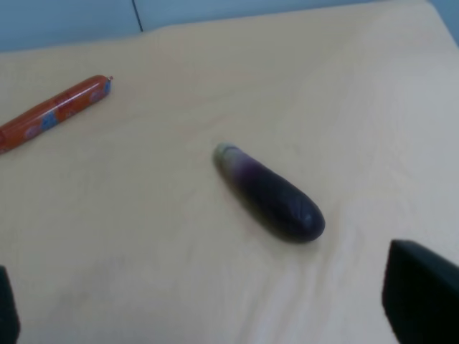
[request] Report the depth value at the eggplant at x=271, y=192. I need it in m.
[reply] 0.422 m
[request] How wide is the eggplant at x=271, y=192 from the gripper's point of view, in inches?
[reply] 1.8 in
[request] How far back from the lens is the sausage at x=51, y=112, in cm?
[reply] 52.7 cm
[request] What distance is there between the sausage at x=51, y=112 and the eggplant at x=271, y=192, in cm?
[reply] 28.9 cm
